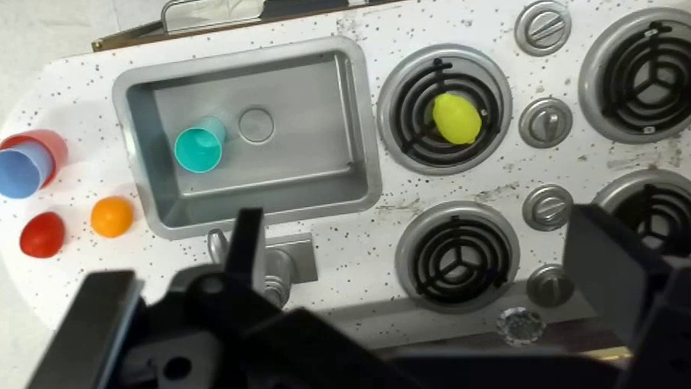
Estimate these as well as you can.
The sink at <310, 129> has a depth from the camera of 62.7 centimetres.
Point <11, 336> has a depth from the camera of 128.0 centimetres.
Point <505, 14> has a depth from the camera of 52.6 centimetres.
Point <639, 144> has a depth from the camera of 57.4 centimetres.
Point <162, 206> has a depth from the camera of 59.3 centimetres.
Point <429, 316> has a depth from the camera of 63.9 centimetres.
